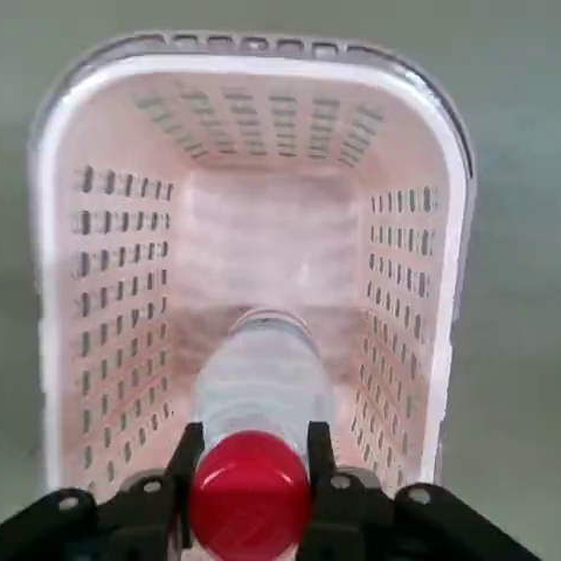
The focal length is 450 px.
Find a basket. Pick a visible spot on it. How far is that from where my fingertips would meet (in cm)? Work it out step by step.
Where the fingertips would meet: pixel (260, 441), depth ~ 15.6 cm
Basket: pixel (220, 175), depth ~ 32.2 cm
Ahead = object depth - fingertip depth = 32.2 - 15.6 = 16.6 cm
Right of the fingertips ~ -3.8 cm
Down from the fingertips ~ -13.1 cm
Total distance = sqrt(ahead**2 + right**2 + down**2) = sqrt(16.6**2 + (-3.8)**2 + (-13.1)**2) = 21.5 cm
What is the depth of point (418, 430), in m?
0.21
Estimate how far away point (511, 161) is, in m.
0.35
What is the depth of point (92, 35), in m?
0.35
